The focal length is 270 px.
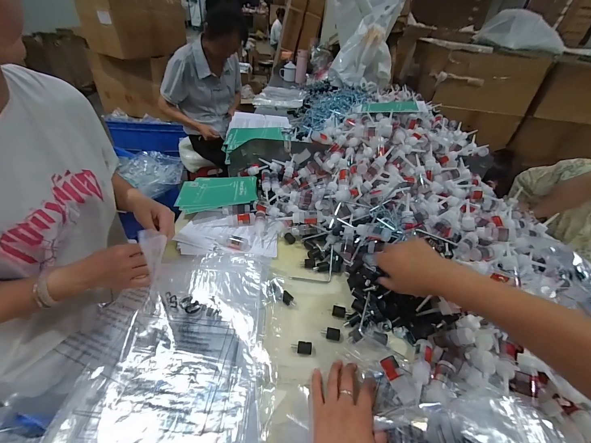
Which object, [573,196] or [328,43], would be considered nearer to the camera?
[573,196]

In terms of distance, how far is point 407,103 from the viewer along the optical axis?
0.91 m

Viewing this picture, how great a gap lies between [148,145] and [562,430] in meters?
2.67

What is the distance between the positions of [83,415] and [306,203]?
0.56 metres

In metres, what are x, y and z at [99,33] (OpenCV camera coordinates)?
(-1.223, -1.177, 1.686)

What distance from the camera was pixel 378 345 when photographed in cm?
46.6

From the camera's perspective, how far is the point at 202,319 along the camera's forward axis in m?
0.49

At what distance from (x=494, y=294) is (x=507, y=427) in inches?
8.41

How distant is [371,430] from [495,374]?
230 mm

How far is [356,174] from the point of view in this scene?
69.9cm

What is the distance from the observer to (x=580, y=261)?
61.4 cm

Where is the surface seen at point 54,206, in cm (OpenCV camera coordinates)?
(-41.4, -2.5, 46.3)

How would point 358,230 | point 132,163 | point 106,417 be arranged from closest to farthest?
point 106,417, point 358,230, point 132,163

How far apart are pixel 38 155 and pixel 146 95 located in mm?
1881

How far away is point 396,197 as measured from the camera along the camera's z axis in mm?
682

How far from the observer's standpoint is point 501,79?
136.7 cm

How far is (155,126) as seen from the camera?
2192 mm

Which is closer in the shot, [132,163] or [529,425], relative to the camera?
[529,425]

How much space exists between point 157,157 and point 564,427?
5.851 ft

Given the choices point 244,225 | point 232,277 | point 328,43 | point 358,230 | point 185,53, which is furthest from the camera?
point 328,43

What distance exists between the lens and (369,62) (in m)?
1.39

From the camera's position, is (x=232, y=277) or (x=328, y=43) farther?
(x=328, y=43)

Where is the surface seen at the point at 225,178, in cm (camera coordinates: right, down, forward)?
(-21.4, -13.0, 81.9)
